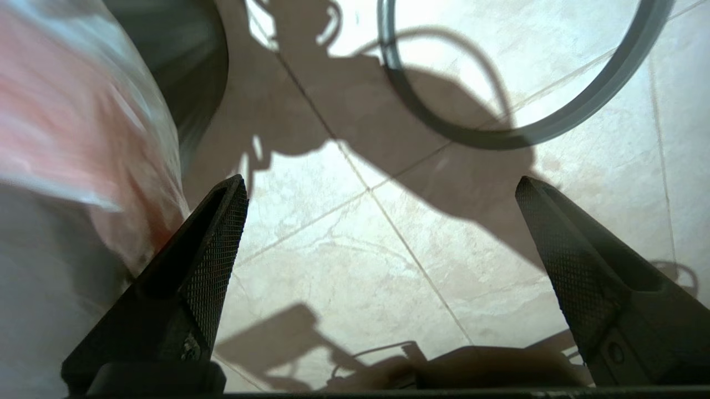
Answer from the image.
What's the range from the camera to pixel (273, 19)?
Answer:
I'd say 28.8 cm.
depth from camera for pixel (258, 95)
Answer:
It's about 33.3 cm away.
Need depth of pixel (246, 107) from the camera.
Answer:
I'd say 34.0 cm.
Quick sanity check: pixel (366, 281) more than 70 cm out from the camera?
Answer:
No.
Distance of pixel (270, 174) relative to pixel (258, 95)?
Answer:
Roughly 9.4 cm.
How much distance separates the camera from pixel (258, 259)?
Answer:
Depth: 44.8 cm.
